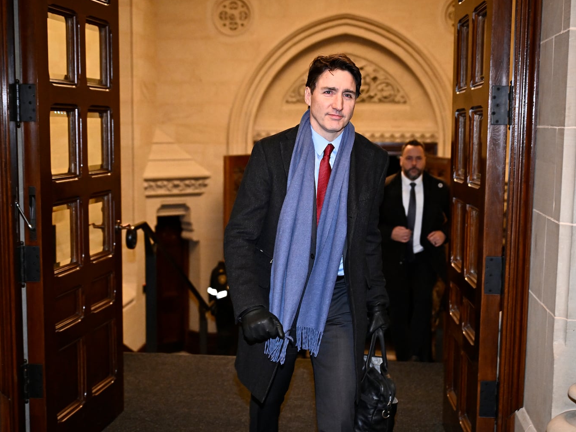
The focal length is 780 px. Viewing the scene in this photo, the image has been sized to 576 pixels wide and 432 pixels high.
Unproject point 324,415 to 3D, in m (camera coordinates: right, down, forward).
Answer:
(0.11, 0.60, 2.34)

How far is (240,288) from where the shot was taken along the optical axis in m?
2.30

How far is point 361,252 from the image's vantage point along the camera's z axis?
2.42m

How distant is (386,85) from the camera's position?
7607mm

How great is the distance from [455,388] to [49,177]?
190 centimetres

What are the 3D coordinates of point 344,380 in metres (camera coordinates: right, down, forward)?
(0.17, 0.50, 2.34)

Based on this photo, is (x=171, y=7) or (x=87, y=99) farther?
(x=171, y=7)

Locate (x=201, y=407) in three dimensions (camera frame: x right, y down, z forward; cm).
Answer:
(-43, 95, 384)

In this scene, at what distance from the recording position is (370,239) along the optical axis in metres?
2.57

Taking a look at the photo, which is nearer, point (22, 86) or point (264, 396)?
point (264, 396)

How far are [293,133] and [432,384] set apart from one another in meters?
2.23

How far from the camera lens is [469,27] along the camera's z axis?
3.15 meters

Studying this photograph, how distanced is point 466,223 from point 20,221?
1739 millimetres

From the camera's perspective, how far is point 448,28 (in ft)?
23.8

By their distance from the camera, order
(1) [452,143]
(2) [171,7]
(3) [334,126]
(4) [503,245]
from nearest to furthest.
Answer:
(3) [334,126] → (4) [503,245] → (1) [452,143] → (2) [171,7]

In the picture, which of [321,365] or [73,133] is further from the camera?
[73,133]

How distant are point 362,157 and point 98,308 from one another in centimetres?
157

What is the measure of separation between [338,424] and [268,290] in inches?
18.1

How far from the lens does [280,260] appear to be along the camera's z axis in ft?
7.65

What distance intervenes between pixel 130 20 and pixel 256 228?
15.4 feet

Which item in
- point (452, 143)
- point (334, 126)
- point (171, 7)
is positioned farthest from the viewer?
point (171, 7)

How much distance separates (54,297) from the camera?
3.04 metres

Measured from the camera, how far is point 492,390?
9.40ft
